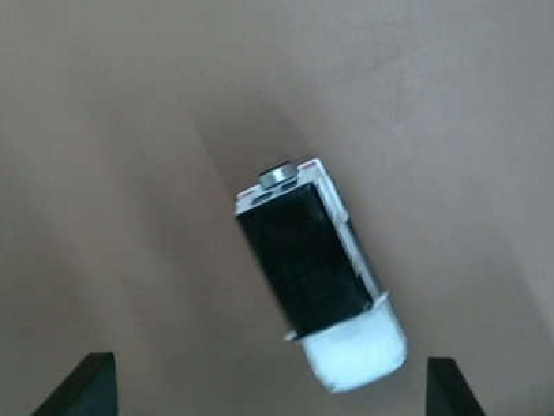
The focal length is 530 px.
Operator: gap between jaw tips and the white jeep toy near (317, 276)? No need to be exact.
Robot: 0.09 m
